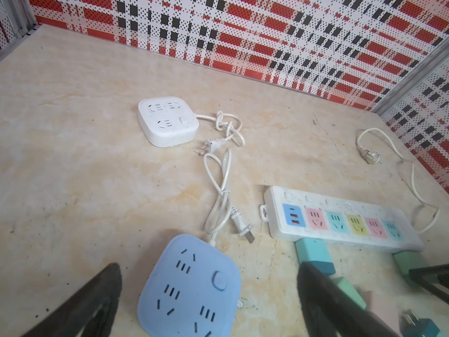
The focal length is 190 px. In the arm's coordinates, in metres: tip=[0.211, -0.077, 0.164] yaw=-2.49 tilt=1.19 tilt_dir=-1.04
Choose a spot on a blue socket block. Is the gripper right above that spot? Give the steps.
Blue socket block: at (312, 252)
Where the gripper would land: (172, 305)
Offset right in the picture ~ 0.196 m
Offset up in the picture ~ 0.066 m
Picture right, in the arm's axes = (cos(yaw), sin(yaw)) = (cos(-2.49), sin(-2.49)) = (-0.795, -0.606)
Picture up, in the arm's axes = (-sin(yaw), cos(yaw)) = (0.606, -0.795)
Move = offset right * picture right + offset up * picture up = 0.196 * (-0.795, -0.606) + 0.066 * (0.606, -0.795) = (-0.116, -0.171) m
Goal = tip + move = (0.211, -0.077) + (-0.116, -0.171) = (0.095, -0.248) m
Distance to move = sqrt((-0.116)**2 + (-0.171)**2) = 0.207 m
Lined up (within 0.02 m)? 0.207 >= 0.02, so no
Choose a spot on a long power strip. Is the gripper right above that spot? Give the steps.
Long power strip: at (301, 214)
Where the gripper would land: (172, 305)
Offset right in the picture ~ 0.193 m
Offset up in the picture ~ 0.118 m
Picture right, in the arm's axes = (cos(yaw), sin(yaw)) = (cos(-2.49), sin(-2.49)) = (-0.795, -0.606)
Picture up, in the arm's axes = (-sin(yaw), cos(yaw)) = (0.606, -0.795)
Move = offset right * picture right + offset up * picture up = 0.193 * (-0.795, -0.606) + 0.118 * (0.606, -0.795) = (-0.082, -0.211) m
Goal = tip + move = (0.211, -0.077) + (-0.082, -0.211) = (0.129, -0.288) m
Distance to move = sqrt((-0.082)**2 + (-0.211)**2) = 0.226 m
Lined up (within 0.02 m)? 0.226 >= 0.02, so no
